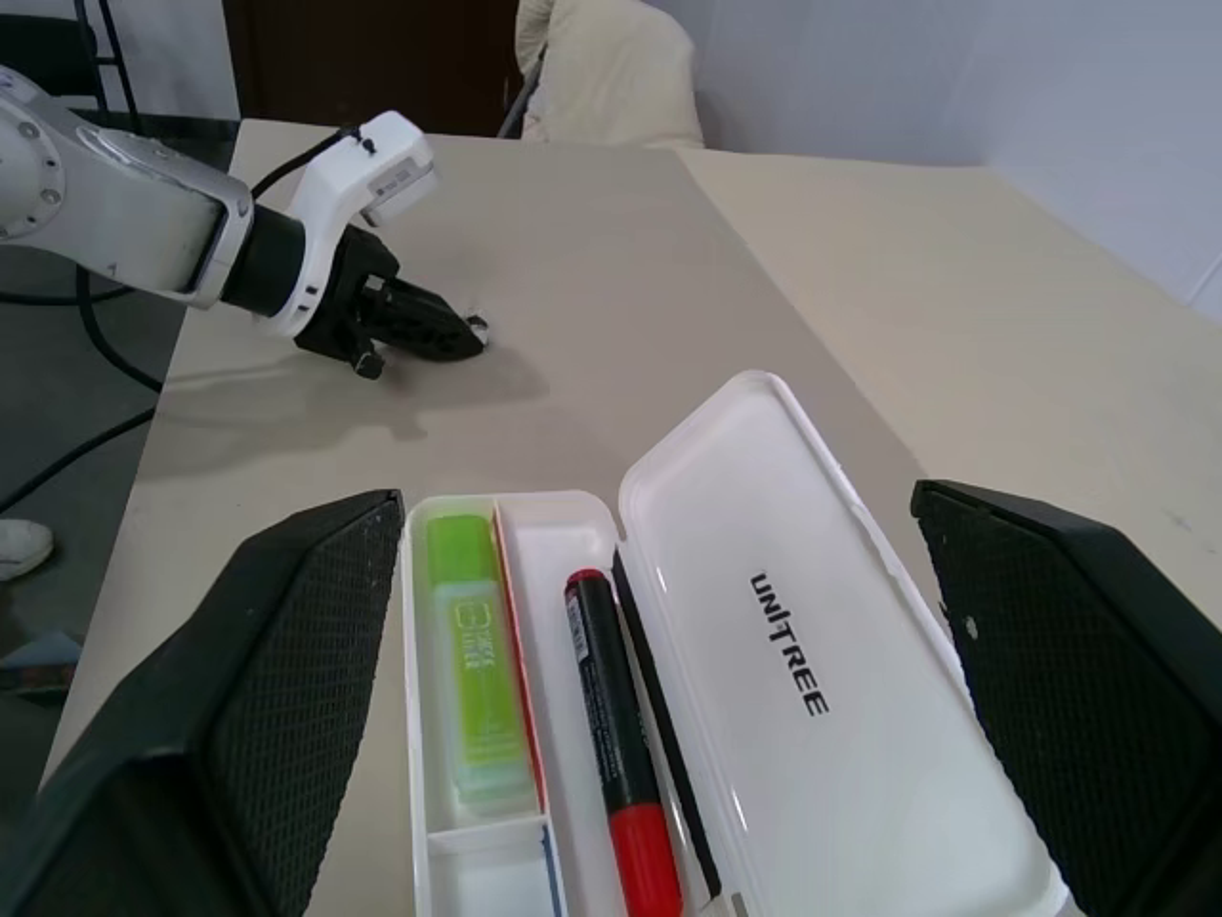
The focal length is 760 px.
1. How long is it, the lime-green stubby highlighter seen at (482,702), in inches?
Around 4.5 in
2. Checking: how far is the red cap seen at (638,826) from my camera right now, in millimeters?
Around 231 mm
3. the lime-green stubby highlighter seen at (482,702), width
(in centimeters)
Around 2.8 cm
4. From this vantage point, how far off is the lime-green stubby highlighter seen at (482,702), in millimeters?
Around 258 mm
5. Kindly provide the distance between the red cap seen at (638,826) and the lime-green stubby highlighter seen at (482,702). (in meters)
Around 0.066 m
